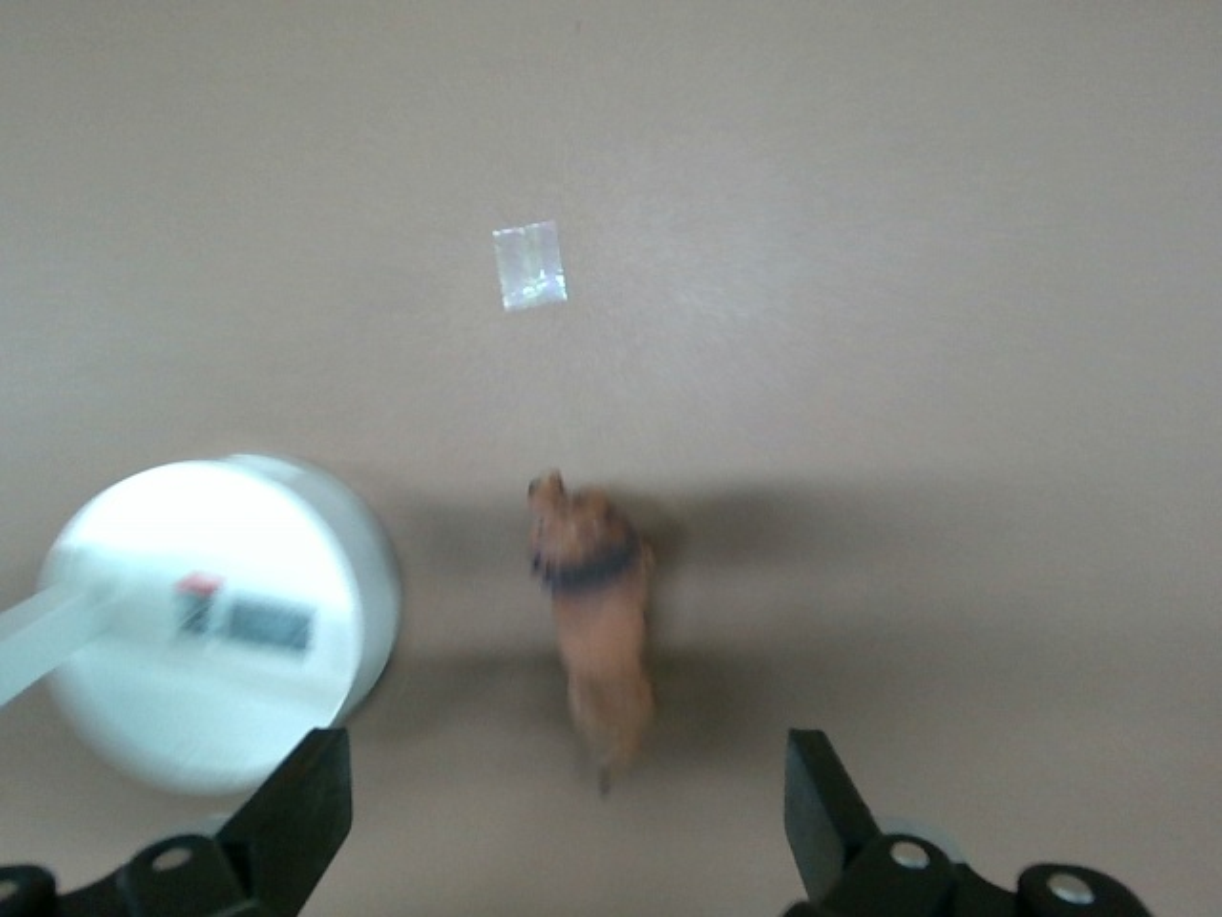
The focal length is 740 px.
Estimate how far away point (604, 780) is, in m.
0.292
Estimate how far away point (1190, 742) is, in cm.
27.2
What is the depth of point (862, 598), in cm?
27.7
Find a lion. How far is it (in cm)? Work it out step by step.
Position in the image: (600, 631)
Endpoints: (556, 637), (648, 613)
Size in pixels = √((648 − 556)² + (637 − 613)²) = 95 px
Actual size ≈ 3.2 cm
Distance = focal length × actual size / size in pixels = 740 × 3.2 / 95 = 24.9 cm
